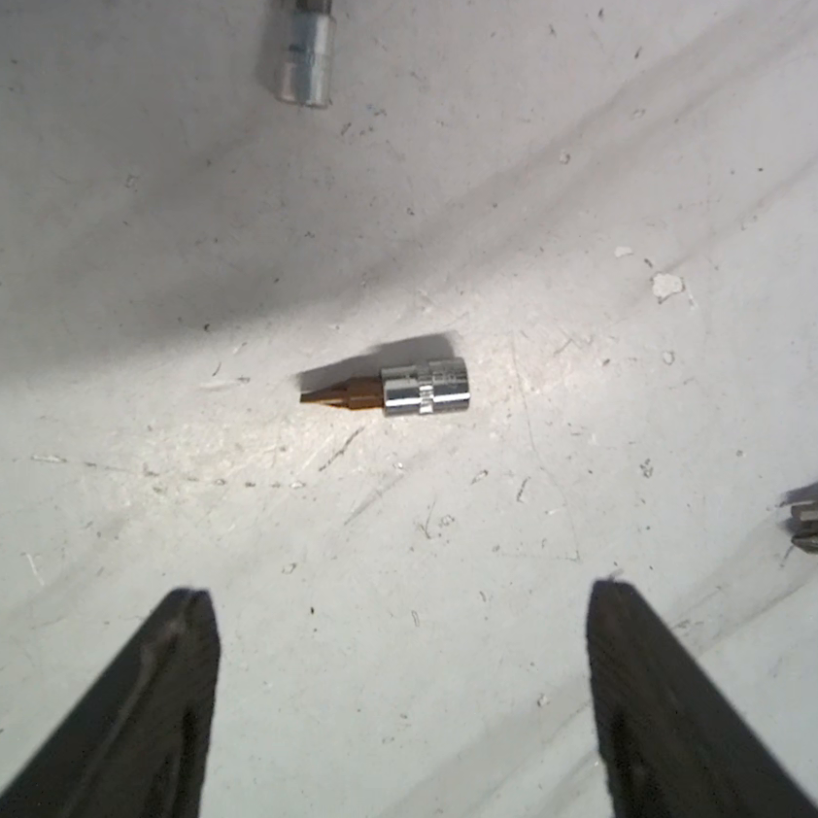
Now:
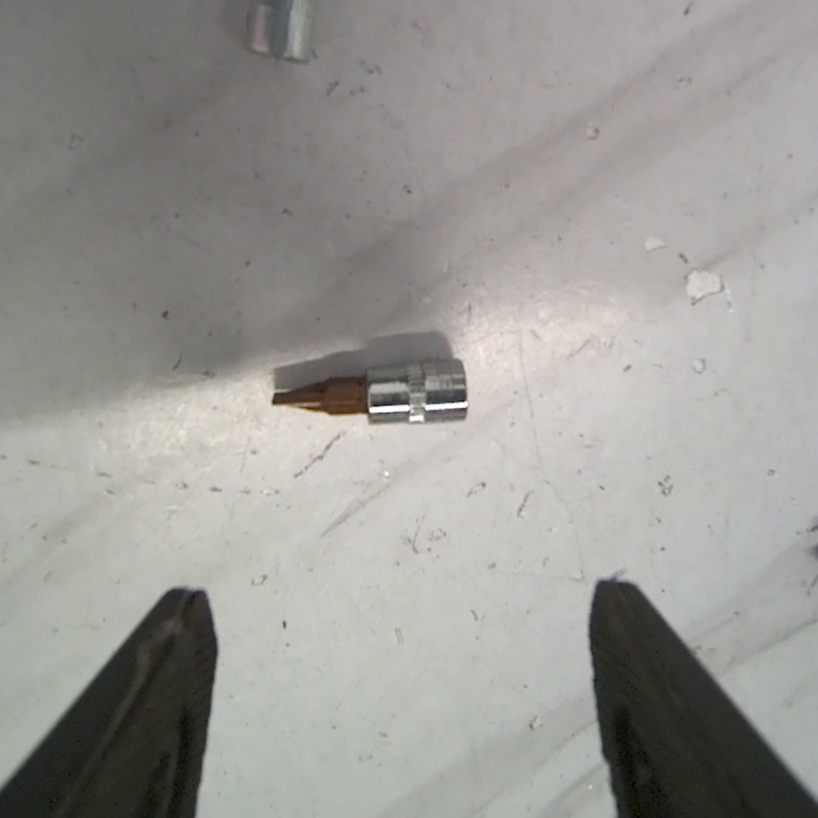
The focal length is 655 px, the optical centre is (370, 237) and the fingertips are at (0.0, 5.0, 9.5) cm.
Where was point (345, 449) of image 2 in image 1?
[363, 443]
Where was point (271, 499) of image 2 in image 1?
[299, 492]
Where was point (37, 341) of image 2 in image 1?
[96, 354]
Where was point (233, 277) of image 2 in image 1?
[264, 292]
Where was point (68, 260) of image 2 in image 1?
[124, 283]
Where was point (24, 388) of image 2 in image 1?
[84, 396]
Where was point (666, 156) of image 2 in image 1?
[628, 176]
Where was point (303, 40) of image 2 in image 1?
[322, 90]
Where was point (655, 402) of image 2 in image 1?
[632, 392]
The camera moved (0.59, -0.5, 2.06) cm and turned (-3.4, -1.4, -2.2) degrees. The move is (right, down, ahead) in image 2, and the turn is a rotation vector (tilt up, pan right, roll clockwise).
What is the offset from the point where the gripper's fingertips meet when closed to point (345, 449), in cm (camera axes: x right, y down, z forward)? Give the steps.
In image 1: (363, 443)
Lens distortion: small
Without the rotation = (363, 443) rotated by (3.4, 1.4, 2.2) degrees = (372, 401)
Parallax in y = 401 - 449 = -48 px
Pixels from centre = 401 - 237 = 164 px
Depth = (focal length × move down - pixels from centre × move ahead) / parallax = (655 × (-0.5) - 164 × 2.06) / (-48) = (-327.5 - 337.84) / (-48) = -665.34 / (-48) = 13.9 cm
Right of the camera ≈ -0.5 cm
Down from the camera ≈ 4.2 cm
From the fingertips = (right, down, depth) - fingertips = (-0.5, 4.2, 13.9) - (0.0, 5.0, 9.5) = (-0.5, -0.8, 4.4) cm
If I closed now, would that point be between the fingertips? no
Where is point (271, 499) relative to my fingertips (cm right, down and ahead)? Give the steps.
In image 1: (299, 492)
Lens distortion: small
Without the rotation = (299, 492) rotated by (3.4, 1.4, 2.2) degrees = (308, 445)
Parallax in y = 445 - 499 = -54 px
Pixels from centre = 445 - 237 = 208 px
Depth = (focal length × move down - pixels from centre × move ahead) / parallax = (655 × (-0.5) - 208 × 2.06) / (-54) = (-327.5 - 428.48) / (-54) = -755.98 / (-54) = 14.0 cm
Right of the camera ≈ -2.1 cm
Down from the camera ≈ 5.3 cm
From the fingertips = (right, down, depth) - fingertips = (-2.1, 5.3, 14.0) - (0.0, 5.0, 9.5) = (-2.1, 0.3, 4.5) cm
If I closed now, would that point be between the fingertips? no
